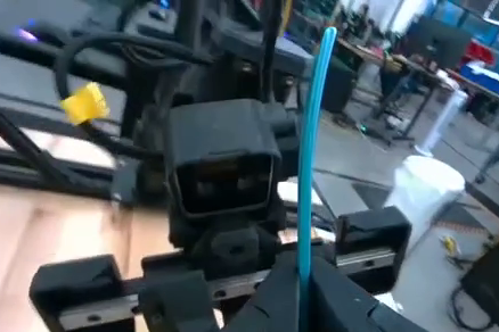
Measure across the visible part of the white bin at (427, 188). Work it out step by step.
Real size ≈ 33.9 cm
Opposite edges: (394, 178), (436, 215)
Size in pixels = √((436 − 394)² + (215 − 178)²) = 56 px
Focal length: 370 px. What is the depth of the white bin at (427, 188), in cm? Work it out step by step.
Depth = focal length × real size / size in pixels = 370 × 33.9 / 56 = 224.0 cm
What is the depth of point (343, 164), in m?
3.499
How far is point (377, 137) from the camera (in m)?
4.555
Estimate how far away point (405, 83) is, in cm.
454.0
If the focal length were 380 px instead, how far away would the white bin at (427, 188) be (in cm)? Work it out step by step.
Depth = focal length × real size / size in pixels = 380 × 33.9 / 56 = 230.0 cm
